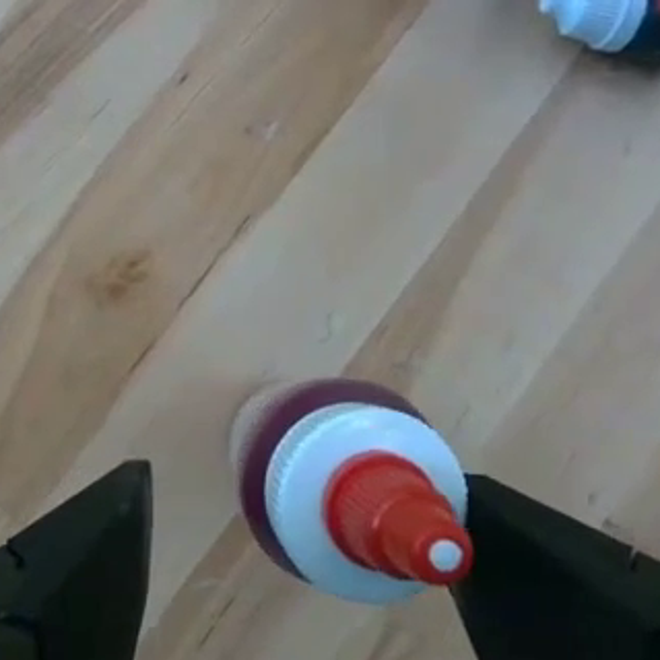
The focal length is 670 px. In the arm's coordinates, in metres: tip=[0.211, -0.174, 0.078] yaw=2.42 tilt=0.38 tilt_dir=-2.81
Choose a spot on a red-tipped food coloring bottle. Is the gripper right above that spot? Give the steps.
Red-tipped food coloring bottle: at (345, 496)
Going straight down, the gripper lands at: (304, 496)
Error right in the image ≈ -0.001 m
Error up in the image ≈ 0.004 m
Image right, in the arm's axes = (cos(yaw), sin(yaw)) = (cos(2.42), sin(2.42)) = (-0.751, 0.661)
Image up, in the arm's axes = (-sin(yaw), cos(yaw)) = (-0.661, -0.751)
Move = error right × image right + error up × image up = -0.001 × (-0.751, 0.661) + 0.004 × (-0.661, -0.751) = (-0.002, -0.004) m
Goal = tip + move = (0.211, -0.174) + (-0.002, -0.004) = (0.209, -0.178) m
Length of the move = √((-0.002)² + (-0.004)²) = 0.004 m
Lined up (within 0.02 m)? 0.004 < 0.02, so yes
